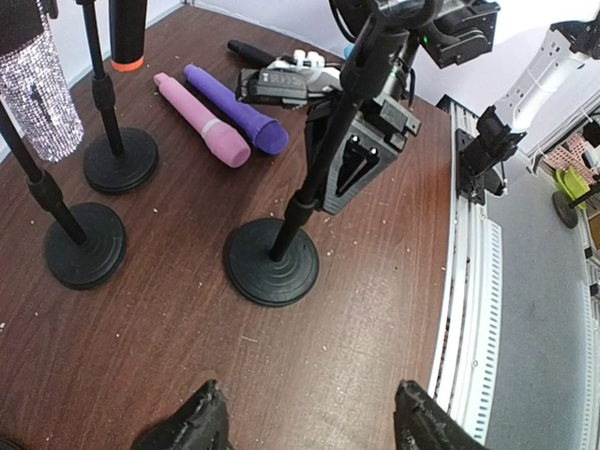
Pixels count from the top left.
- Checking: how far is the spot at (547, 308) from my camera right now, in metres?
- It's 0.492 m away.
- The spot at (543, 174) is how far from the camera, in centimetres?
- Roughly 70.7 cm from the viewpoint.
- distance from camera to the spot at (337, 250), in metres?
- 0.415 m, roughly.
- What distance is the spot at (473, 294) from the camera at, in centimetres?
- 45.1 cm or so.
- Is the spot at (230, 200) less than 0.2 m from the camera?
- No
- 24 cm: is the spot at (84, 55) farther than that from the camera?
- Yes
